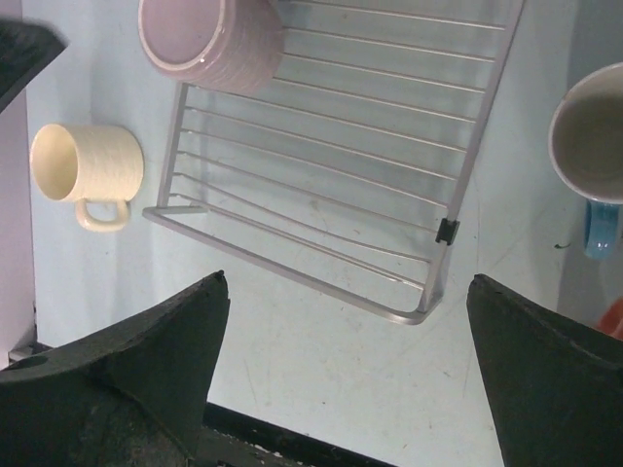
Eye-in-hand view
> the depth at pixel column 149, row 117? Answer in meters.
Looks like 0.550 m.
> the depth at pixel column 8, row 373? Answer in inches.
Pixel column 8, row 373 sits about 2.8 in away.
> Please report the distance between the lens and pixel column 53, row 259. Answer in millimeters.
I'd estimate 681 mm.
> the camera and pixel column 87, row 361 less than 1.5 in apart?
No.
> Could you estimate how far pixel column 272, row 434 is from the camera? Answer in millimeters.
Close to 512 mm.
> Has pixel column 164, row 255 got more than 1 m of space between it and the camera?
No.
